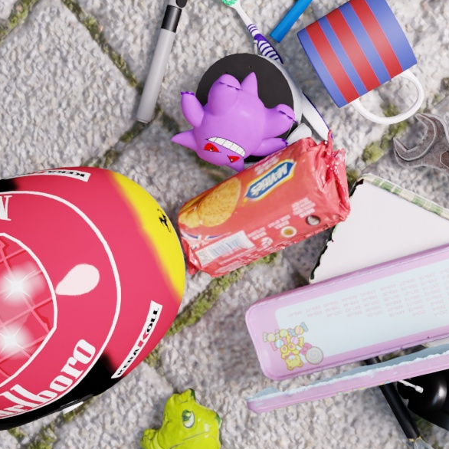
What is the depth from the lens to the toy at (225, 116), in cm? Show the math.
Opposite edges: (185, 116), (295, 117)
True size parallel to the image plane ≈ 9.3 cm
Size in the image = √((295 − 185)² + (117 − 116)²) = 110 px
Focal length ≈ 700 px
Distance from the camera = focal length × true size / size in the image = 700 × 9.3 / 110 = 59.2 cm
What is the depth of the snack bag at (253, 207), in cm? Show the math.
Opposite edges: (181, 242), (345, 169)
True size parallel to the image plane ≈ 15.6 cm
Size in the image = √((345 − 181)² + (242 − 169)²) = 180 px
Distance from the camera = focal length × true size / size in the image = 700 × 15.6 / 180 = 60.7 cm
